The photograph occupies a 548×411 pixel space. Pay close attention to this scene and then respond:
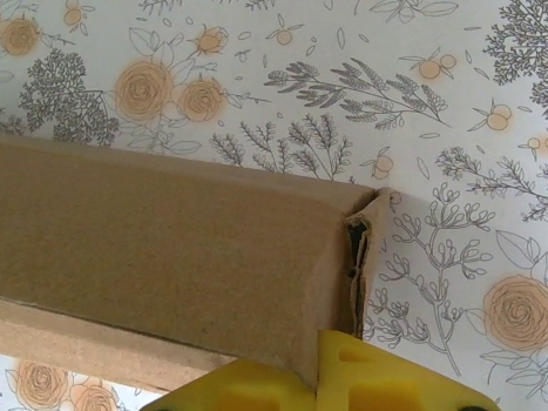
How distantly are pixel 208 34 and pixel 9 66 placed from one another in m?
0.148

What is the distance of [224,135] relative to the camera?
0.283 metres

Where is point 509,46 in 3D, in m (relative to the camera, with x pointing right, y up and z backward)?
(0.132, 0.089, -0.242)

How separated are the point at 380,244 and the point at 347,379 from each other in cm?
18.9

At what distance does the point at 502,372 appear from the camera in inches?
9.28

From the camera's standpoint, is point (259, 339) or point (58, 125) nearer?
point (259, 339)

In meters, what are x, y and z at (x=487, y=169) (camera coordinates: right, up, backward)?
(0.117, 0.020, -0.242)

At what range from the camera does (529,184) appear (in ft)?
0.775

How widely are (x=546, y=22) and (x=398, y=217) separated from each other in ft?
0.447

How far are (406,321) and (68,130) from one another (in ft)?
0.808

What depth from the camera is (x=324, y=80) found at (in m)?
0.269

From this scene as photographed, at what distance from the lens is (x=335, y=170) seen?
264 mm

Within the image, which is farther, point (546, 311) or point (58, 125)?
point (58, 125)

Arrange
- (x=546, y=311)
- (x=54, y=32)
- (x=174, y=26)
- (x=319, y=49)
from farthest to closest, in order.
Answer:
(x=54, y=32) > (x=174, y=26) > (x=319, y=49) > (x=546, y=311)

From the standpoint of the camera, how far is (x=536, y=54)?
0.238 metres

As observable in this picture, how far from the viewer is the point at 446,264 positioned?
0.246 metres

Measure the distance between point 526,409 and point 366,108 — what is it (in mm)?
182

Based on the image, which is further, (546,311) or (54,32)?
(54,32)

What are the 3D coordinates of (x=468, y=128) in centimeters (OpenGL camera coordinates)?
(10.9, 4.3, -24.6)

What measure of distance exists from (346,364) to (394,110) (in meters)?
0.206

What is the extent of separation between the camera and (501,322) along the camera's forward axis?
23.7 cm

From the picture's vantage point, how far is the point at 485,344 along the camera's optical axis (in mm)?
239

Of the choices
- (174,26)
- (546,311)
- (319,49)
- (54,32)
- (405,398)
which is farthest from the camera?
(54,32)
